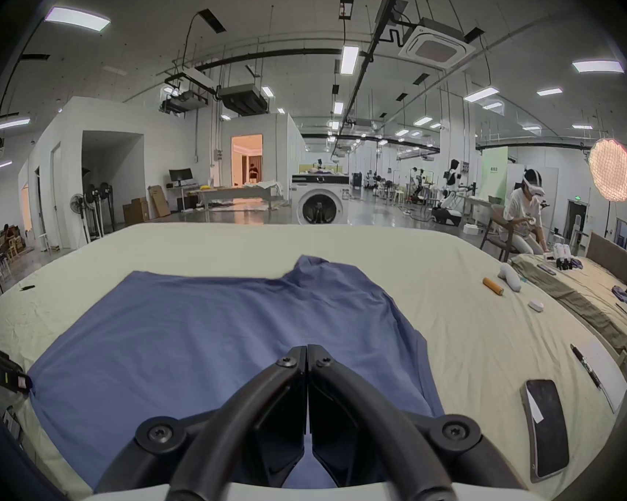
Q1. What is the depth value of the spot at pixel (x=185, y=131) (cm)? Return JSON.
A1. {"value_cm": 516.7}

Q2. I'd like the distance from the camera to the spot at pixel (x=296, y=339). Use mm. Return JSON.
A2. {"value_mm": 298}

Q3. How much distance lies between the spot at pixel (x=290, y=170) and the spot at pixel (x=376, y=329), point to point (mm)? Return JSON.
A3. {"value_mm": 7265}

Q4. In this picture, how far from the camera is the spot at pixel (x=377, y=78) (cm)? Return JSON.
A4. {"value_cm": 595.3}

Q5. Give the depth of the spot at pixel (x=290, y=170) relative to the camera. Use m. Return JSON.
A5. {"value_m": 6.906}

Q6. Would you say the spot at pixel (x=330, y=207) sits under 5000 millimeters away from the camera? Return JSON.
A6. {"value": true}

